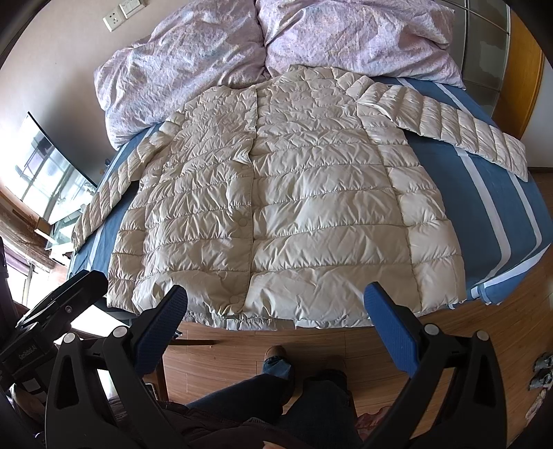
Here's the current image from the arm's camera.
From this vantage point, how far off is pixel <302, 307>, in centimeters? Approximately 19.4 centimeters.
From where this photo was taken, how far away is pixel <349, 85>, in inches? Around 15.5 inches.
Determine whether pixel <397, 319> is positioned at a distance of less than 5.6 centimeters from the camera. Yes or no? No
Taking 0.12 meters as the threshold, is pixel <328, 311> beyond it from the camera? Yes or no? Yes
